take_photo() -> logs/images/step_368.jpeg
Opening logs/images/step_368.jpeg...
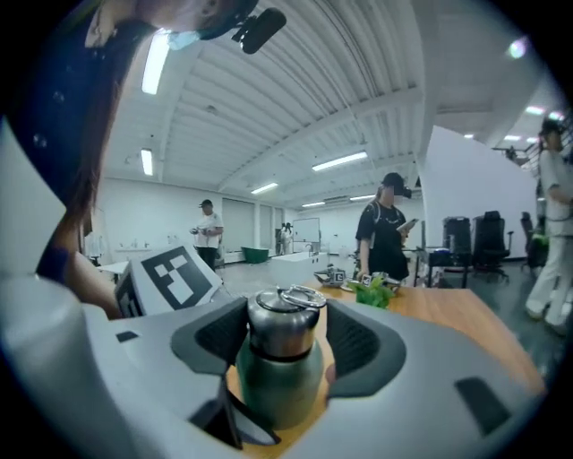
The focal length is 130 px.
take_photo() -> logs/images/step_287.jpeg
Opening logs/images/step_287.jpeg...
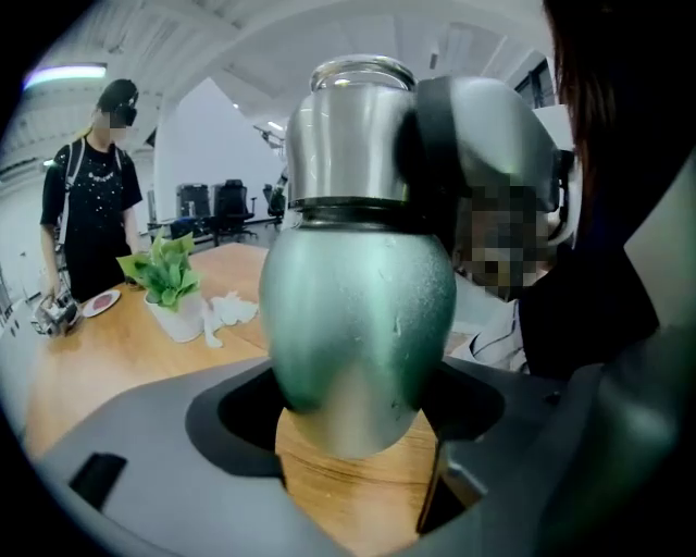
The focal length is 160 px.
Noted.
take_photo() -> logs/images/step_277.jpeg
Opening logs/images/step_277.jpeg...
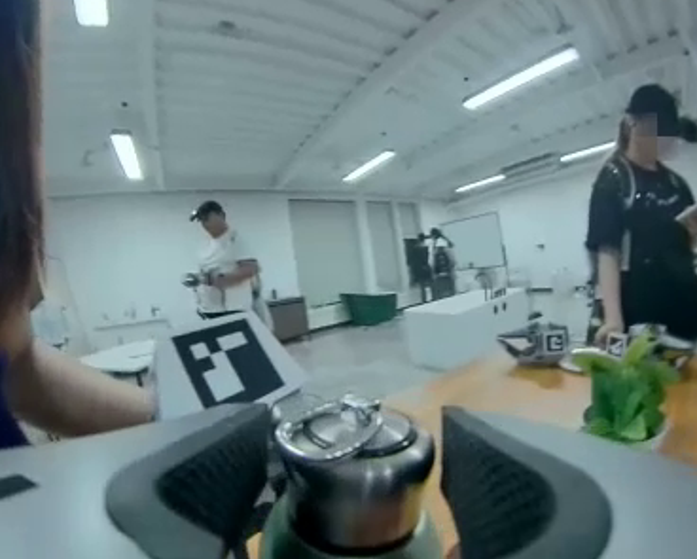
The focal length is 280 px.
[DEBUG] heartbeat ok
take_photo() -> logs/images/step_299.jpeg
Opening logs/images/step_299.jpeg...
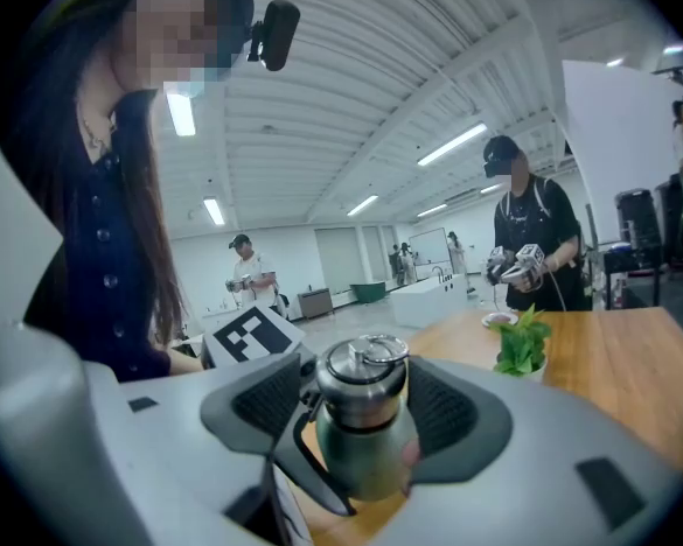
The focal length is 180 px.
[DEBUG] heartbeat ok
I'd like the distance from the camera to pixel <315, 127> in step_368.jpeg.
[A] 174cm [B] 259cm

[A] 174cm

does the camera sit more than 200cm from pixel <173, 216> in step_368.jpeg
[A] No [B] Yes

[B] Yes

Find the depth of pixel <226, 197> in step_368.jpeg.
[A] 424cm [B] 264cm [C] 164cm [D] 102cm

[A] 424cm

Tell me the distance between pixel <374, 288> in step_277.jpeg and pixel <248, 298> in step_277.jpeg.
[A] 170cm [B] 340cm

[B] 340cm

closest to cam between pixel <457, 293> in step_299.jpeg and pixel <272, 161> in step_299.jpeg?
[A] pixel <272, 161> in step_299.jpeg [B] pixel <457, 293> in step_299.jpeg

[A] pixel <272, 161> in step_299.jpeg

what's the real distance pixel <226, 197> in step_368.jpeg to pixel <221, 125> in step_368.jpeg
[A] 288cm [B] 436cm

[A] 288cm

